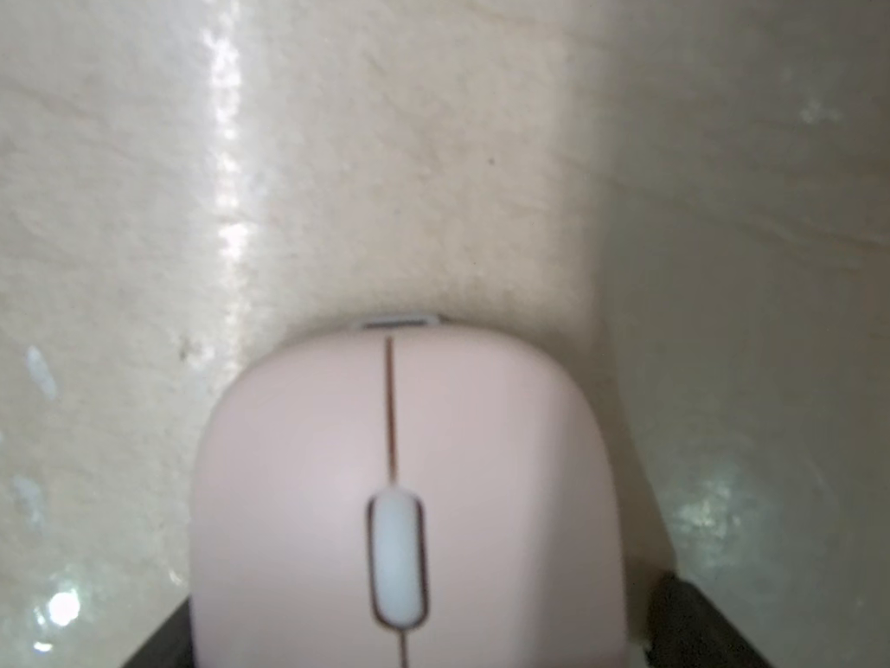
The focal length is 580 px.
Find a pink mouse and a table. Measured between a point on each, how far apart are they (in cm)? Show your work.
Pink mouse: at (403, 467), depth ≈ 6.9 cm
Table: at (249, 55), depth ≈ 7.7 cm
Offset across the image ≈ 5.3 cm
Depth offset = 7.7 - 6.9 = 0.8 cm
Distance = sqrt(offset across the image^2 + depth offset^2) = sqrt(5.3^2 + 0.8^2) = 5.4 cm
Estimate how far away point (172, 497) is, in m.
0.093
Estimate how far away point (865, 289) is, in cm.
8.5
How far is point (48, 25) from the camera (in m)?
0.077
